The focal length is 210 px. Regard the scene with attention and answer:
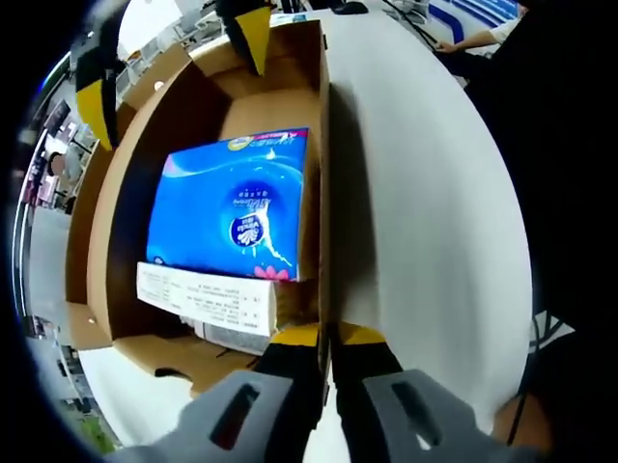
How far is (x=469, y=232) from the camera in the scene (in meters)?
0.149

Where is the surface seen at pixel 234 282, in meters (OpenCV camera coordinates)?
(-0.044, 0.023, 0.093)

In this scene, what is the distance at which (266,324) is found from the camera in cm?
8.7

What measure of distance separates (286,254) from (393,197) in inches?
4.26

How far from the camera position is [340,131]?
0.604ft

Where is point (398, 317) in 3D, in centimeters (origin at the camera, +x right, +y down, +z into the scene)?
(5.9, 6.5, 14.3)

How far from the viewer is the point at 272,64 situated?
16.5cm

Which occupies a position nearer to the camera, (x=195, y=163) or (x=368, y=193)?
(x=195, y=163)

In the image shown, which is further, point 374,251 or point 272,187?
point 374,251

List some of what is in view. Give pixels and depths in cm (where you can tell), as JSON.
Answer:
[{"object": "white table", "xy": [425, 212], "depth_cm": 15.8}, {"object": "white carton", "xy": [208, 301], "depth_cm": 9.2}, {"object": "blue soft pack", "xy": [232, 207], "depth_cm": 10.8}, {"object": "open shoe box", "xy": [323, 145]}]

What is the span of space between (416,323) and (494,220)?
0.128m

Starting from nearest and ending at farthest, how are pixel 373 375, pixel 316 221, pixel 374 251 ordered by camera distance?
pixel 373 375
pixel 316 221
pixel 374 251

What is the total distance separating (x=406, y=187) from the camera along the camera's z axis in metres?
0.164

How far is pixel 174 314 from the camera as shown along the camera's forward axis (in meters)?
0.137

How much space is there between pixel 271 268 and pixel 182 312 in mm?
62

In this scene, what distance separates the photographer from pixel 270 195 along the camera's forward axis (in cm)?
10.8

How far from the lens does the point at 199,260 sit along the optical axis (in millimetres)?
106

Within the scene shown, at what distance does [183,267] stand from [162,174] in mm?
88
